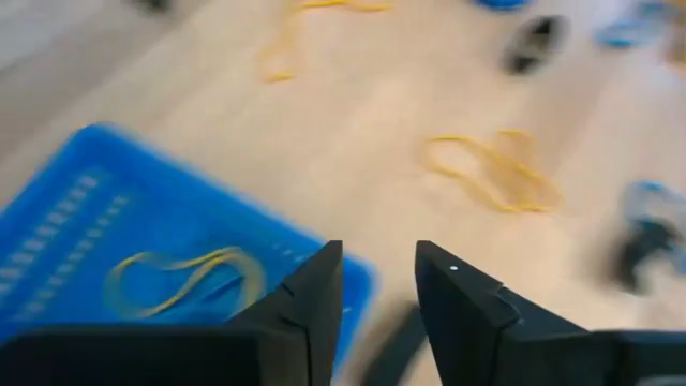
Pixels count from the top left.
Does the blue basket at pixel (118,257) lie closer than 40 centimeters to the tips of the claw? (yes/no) yes
